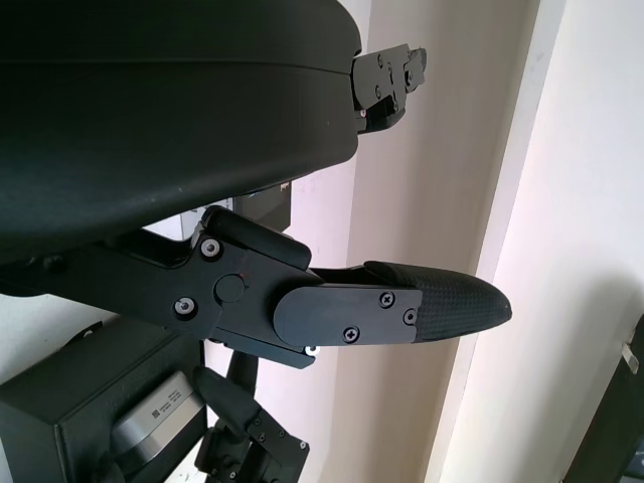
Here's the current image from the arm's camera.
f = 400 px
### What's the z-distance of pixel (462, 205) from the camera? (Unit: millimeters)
428

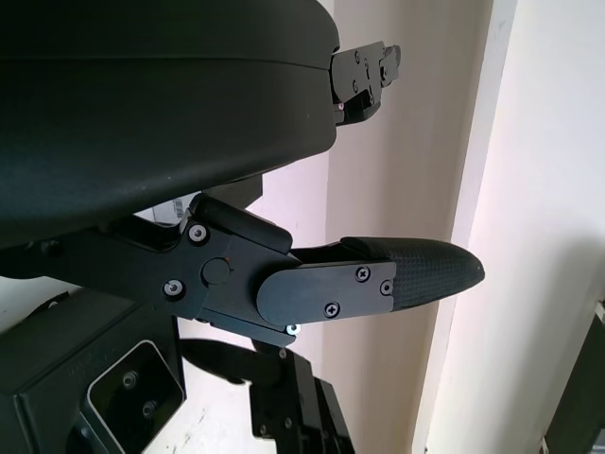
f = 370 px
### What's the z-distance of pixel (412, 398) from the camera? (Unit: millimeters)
537

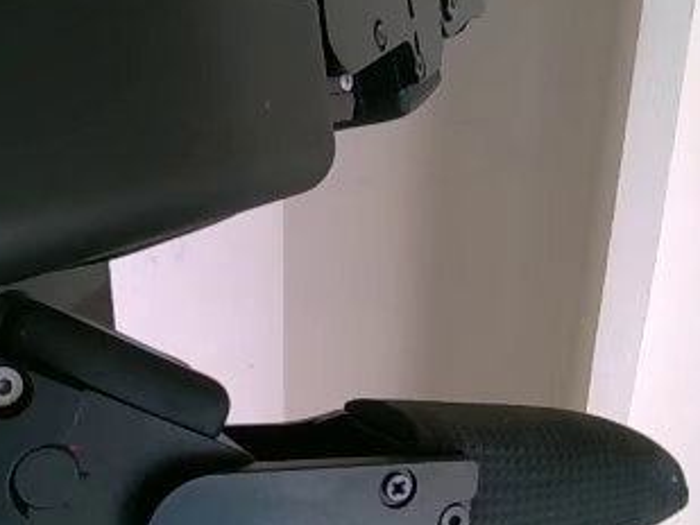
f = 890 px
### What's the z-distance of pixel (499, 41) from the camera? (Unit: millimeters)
397

